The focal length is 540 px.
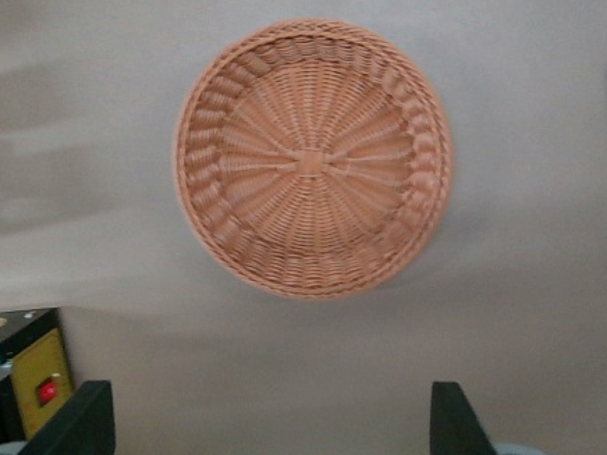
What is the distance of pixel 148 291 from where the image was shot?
0.669m

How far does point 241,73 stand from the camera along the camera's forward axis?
0.575m

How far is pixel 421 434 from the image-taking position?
2.198 ft

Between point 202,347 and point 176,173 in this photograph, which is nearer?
point 176,173

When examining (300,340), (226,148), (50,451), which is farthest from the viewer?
(300,340)

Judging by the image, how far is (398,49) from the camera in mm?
525

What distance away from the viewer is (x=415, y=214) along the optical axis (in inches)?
22.55

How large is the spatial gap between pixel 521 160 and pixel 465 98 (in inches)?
3.68

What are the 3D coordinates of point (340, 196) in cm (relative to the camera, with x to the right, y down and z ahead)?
(4.2, -3.5, 61.0)

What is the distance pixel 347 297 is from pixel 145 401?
0.973 ft

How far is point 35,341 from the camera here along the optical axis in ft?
2.081

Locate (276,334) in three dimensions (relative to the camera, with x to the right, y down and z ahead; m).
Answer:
(-0.033, 0.131, 0.663)

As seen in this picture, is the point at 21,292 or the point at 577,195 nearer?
the point at 577,195

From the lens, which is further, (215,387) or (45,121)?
(215,387)

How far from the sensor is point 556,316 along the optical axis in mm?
621

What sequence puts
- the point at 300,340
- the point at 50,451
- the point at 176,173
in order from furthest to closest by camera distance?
the point at 300,340 > the point at 176,173 > the point at 50,451

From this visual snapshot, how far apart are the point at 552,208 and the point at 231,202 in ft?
1.192

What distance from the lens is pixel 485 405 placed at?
0.653 m

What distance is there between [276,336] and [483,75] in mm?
384

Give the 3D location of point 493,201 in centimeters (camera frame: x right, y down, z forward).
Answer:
(21.4, -3.0, 60.2)

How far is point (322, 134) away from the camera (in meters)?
0.599

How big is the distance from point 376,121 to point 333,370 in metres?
0.305

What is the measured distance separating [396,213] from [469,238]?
3.70 inches
